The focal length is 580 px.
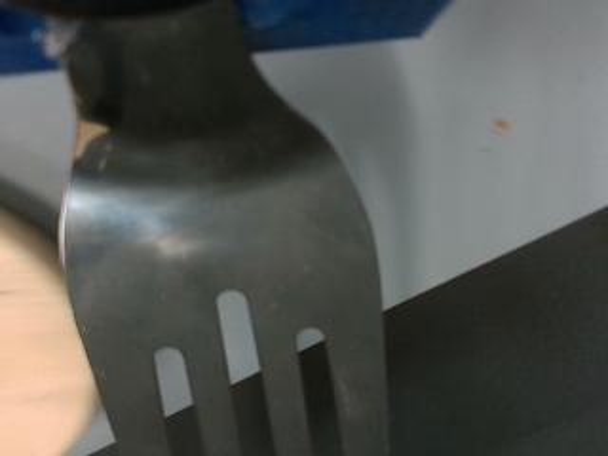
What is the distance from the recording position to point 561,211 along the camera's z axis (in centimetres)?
16.9

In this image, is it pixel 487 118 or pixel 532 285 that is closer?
pixel 487 118

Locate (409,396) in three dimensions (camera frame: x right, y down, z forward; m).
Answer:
(0.056, 0.100, 0.341)

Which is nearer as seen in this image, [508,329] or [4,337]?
[4,337]

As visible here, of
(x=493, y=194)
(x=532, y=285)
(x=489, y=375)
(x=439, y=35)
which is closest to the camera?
(x=439, y=35)

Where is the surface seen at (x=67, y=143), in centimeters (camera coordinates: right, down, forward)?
(-5.9, -2.0, 14.0)

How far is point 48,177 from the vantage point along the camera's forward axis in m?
0.14

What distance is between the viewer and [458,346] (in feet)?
1.17

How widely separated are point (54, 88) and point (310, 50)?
0.06 metres

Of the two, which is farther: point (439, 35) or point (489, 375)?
point (489, 375)

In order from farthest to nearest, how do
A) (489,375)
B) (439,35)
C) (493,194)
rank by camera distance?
(489,375)
(493,194)
(439,35)

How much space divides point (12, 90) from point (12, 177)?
0.02 metres

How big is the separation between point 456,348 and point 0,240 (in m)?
0.28

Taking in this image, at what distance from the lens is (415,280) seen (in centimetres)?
17.3

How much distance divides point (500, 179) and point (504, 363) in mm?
203

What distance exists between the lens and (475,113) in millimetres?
151

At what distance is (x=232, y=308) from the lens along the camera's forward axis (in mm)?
169

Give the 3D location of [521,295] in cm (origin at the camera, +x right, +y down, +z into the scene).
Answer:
(13.2, 4.4, 36.9)

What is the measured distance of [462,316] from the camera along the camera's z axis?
378 mm

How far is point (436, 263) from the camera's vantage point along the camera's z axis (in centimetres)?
17.1

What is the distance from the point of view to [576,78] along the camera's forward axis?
151 millimetres

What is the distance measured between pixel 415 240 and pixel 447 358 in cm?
20.9

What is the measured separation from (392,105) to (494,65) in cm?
2.7
